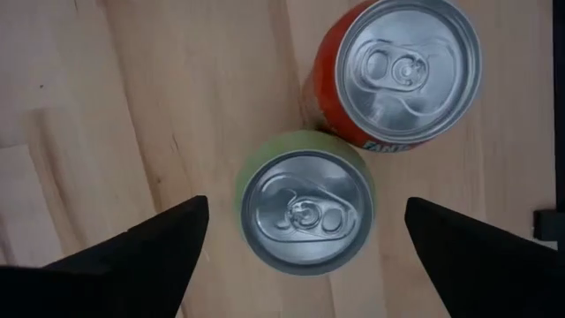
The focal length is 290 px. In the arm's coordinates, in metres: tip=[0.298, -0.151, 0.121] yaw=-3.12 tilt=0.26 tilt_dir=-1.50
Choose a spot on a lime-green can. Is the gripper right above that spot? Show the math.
Lime-green can: pixel (304, 212)
Where the gripper would land: (309, 208)
Offset right in the picture ≈ -0.002 m
Offset up in the picture ≈ -0.001 m
Picture right, in the arm's axes = (cos(yaw), sin(yaw)) = (cos(-3.12), sin(-3.12)) = (-1.000, -0.022)
Picture up, in the arm's axes = (-sin(yaw), cos(yaw)) = (0.022, -1.000)
Move = offset right · picture right + offset up · picture up = -0.002 · (-1.000, -0.022) + (-0.001) · (0.022, -1.000) = (0.002, 0.001) m
Goal = tip + move = (0.298, -0.151) + (0.002, 0.001) = (0.300, -0.150) m
Distance to move = √(0.002² + 0.001²) = 0.002 m
Lined up (within 0.02 m)? 0.002 < 0.02, so yes
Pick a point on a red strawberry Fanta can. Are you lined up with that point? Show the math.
Red strawberry Fanta can: pixel (398, 71)
Where the gripper would land: (309, 208)
Offset right in the picture ≈ 0.033 m
Offset up in the picture ≈ 0.053 m
Picture right, in the arm's axes = (cos(yaw), sin(yaw)) = (cos(-3.12), sin(-3.12)) = (-1.000, -0.022)
Picture up, in the arm's axes = (-sin(yaw), cos(yaw)) = (0.022, -1.000)
Move = offset right · picture right + offset up · picture up = 0.033 · (-1.000, -0.022) + 0.053 · (0.022, -1.000) = (-0.032, -0.054) m
Goal = tip + move = (0.298, -0.151) + (-0.032, -0.054) = (0.266, -0.205) m
Distance to move = √((-0.032)² + (-0.054)²) = 0.063 m
Lined up (within 0.02 m)? 0.063 ≥ 0.02, so no
